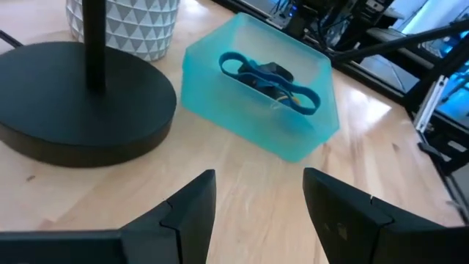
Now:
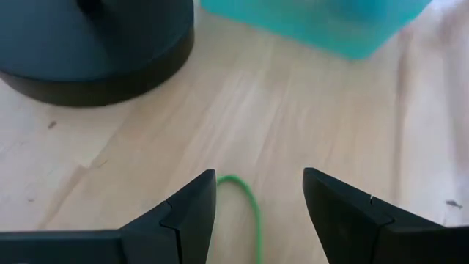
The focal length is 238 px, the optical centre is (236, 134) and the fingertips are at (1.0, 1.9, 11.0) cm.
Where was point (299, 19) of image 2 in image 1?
[252, 125]
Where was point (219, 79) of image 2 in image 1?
[186, 160]
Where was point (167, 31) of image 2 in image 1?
[153, 119]
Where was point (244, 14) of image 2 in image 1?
[212, 115]
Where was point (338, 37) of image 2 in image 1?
[278, 143]
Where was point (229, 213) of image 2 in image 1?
out of view
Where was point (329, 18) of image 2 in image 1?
[272, 129]
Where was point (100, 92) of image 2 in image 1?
[86, 156]
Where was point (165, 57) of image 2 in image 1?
[149, 137]
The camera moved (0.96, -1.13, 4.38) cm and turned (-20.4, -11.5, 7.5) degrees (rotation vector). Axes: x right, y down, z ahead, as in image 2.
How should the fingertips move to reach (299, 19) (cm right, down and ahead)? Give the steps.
Match in image 1: (252, 125)
Lens distortion: small
Corrected for the turn = (252, 125) rotated by (20.4, 11.5, -7.5) degrees = (298, 27)
Disparity in y = 27 - 19 = 8 px, too small to triangulate
Depth by eye ≈ 19.9 cm
Right of the camera = (x - centre x) · depth / focal length = (299 - 236) · 19.9 / 238 = 5.3 cm
Down from the camera = (y - centre y) · depth / focal length = (19 - 134) · 19.9 / 238 = -9.6 cm
Offset = (right, down, depth) - fingertips = (5.3, -9.6, 19.9) - (1.0, 1.9, 11.0) = (4.3, -11.5, 8.9) cm
Between the fingers? no
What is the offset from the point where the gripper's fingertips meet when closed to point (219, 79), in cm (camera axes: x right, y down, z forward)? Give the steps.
Match in image 1: (186, 160)
Lens distortion: small
Corrected for the turn = (186, 160) rotated by (20.4, 11.5, -7.5) degrees = (232, 77)
Disparity in x = 232 - 219 = 13 px
Pixels from centre = 232 - 236 = -4 px
Depth = (focal length · move right - pixels from centre · move ahead) / disparity = (238 · 0.96 - (-4) · 4.38) / 13 = (228.48 - (-17.52)) / 13 = 246 / 13 = 18.9 cm
Right of the camera = (x - centre x) · depth / focal length = (219 - 236) · 18.9 / 238 = -1.3 cm
Down from the camera = (y - centre y) · depth / focal length = (79 - 134) · 18.9 / 238 = -4.4 cm
Offset = (right, down, depth) - fingertips = (-1.3, -4.4, 18.9) - (1.0, 1.9, 11.0) = (-2.3, -6.3, 7.9) cm
Between the fingers? no
